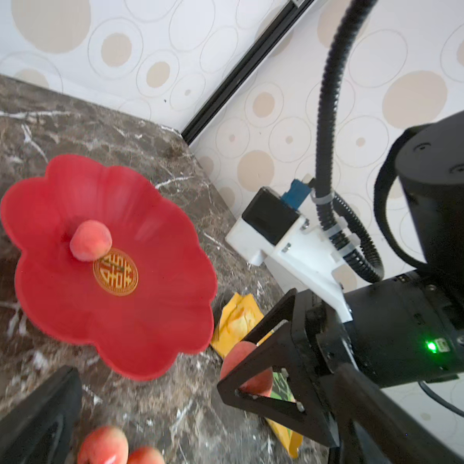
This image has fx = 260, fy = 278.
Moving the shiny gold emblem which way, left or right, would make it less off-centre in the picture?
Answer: right
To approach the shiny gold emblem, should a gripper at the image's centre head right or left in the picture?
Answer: left
